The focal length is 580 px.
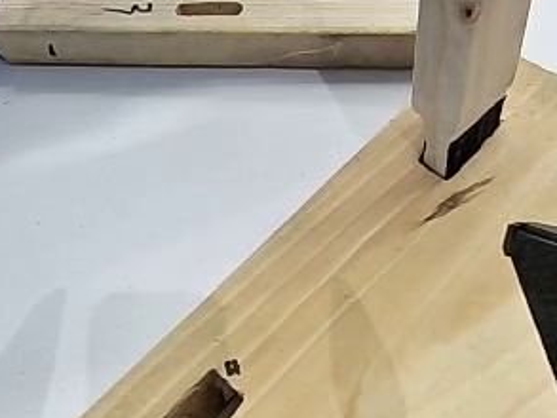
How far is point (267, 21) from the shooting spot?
0.848 feet

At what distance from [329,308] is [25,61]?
0.663 feet

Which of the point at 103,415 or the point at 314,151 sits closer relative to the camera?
the point at 103,415

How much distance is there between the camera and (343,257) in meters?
0.189

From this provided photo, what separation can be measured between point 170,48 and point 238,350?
0.156 metres

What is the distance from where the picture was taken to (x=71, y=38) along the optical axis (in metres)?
0.264

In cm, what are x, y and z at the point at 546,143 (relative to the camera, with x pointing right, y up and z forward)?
(9.1, 2.2, 21.0)

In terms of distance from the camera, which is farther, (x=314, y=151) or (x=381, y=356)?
(x=314, y=151)

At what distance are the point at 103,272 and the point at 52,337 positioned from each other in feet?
0.100

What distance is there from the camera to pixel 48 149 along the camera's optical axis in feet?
0.823

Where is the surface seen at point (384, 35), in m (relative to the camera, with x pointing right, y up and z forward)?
(0.045, 0.075, 0.255)

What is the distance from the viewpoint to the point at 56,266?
219mm

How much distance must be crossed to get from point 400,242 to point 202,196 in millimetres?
85

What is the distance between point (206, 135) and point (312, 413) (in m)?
0.136

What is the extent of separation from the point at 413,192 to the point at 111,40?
0.516 feet

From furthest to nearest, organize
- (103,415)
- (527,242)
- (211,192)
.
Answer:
(211,192) > (103,415) > (527,242)

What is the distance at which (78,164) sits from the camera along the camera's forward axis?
9.69 inches

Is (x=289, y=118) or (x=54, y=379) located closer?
(x=54, y=379)

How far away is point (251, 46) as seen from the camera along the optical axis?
0.263 metres

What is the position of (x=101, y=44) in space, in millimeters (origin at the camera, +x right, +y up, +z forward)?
(-84, 78, 267)

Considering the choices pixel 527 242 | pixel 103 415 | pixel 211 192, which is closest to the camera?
pixel 527 242

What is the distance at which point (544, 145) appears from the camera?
0.209 metres

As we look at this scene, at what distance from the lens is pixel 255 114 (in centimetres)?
25.8
